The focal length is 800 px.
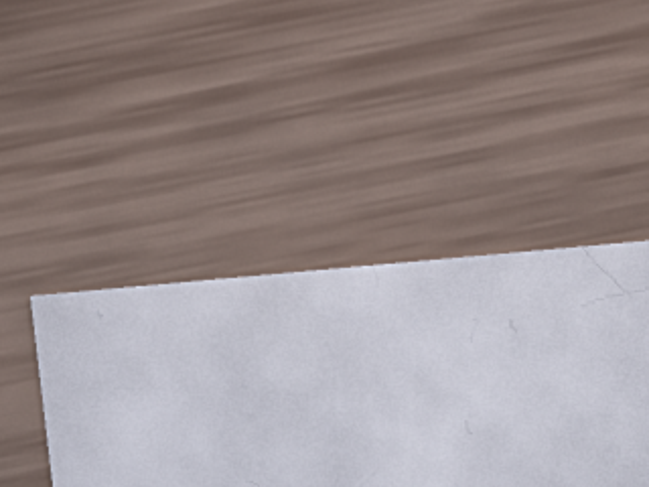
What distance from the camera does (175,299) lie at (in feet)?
0.777

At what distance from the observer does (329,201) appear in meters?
0.241

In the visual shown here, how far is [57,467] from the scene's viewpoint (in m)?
0.236

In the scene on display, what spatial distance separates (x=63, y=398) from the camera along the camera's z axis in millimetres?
236

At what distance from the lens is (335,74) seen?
9.45 inches

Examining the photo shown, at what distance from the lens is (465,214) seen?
244 millimetres

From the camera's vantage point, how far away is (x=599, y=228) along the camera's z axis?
246 millimetres

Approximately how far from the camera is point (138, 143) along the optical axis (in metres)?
0.237
